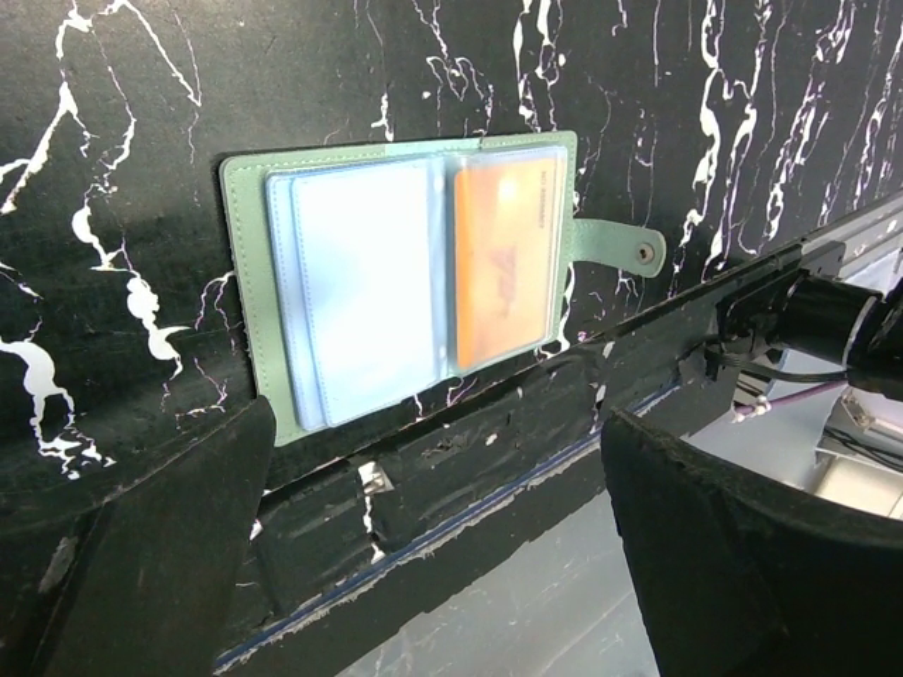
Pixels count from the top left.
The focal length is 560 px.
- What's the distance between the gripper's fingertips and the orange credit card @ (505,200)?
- 11.5 centimeters
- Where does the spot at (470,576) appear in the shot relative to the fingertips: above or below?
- below
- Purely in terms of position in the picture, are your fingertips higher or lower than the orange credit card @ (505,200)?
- lower
